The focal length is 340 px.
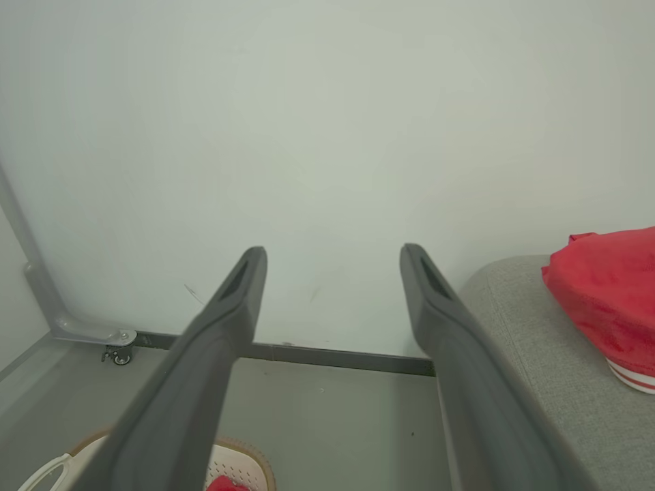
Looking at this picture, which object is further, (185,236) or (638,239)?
(185,236)

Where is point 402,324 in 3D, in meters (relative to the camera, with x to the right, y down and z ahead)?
(0.146, 0.154, 0.661)

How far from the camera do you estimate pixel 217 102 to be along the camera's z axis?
1.644ft

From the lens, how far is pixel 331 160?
518mm

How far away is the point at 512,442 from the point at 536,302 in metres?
0.381

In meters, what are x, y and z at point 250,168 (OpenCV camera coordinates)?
(-0.125, -0.127, 0.546)

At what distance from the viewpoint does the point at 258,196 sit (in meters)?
0.570

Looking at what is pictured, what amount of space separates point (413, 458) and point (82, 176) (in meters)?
0.781

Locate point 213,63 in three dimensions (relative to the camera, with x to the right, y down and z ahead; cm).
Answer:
(-16.4, -26.3, 47.3)

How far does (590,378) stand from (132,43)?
2.239ft

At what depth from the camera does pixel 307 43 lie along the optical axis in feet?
1.450

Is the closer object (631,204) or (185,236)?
(631,204)

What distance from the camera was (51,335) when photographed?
74.1 cm

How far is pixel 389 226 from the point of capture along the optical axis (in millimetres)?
559

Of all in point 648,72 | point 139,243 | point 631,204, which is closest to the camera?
point 648,72

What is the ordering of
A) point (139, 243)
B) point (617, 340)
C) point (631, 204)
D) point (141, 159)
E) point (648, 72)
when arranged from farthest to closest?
point (139, 243) → point (141, 159) → point (631, 204) → point (648, 72) → point (617, 340)

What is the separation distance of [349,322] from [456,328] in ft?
2.034

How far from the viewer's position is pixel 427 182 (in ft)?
1.673

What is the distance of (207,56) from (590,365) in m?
0.576

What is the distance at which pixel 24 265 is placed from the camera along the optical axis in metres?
0.677

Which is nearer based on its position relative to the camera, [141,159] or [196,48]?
[196,48]

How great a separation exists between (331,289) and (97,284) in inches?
20.99

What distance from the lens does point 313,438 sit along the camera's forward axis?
24.21 inches
